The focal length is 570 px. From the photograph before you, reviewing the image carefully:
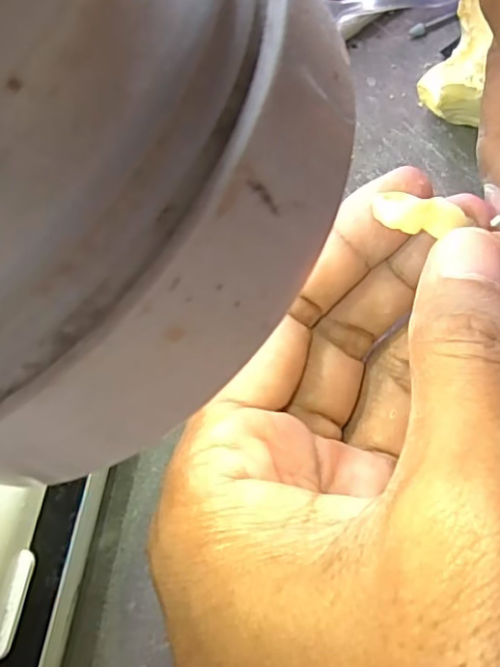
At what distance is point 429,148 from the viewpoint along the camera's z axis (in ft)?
0.591

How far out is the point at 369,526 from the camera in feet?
0.289

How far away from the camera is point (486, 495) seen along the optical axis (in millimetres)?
75

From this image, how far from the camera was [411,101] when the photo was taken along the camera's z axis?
0.189m

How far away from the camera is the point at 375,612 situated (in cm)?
7.7

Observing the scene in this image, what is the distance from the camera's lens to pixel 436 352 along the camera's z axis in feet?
0.313

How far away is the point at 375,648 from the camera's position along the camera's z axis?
0.075m

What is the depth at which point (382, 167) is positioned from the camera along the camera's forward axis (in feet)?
0.591

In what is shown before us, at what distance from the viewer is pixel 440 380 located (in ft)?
0.300
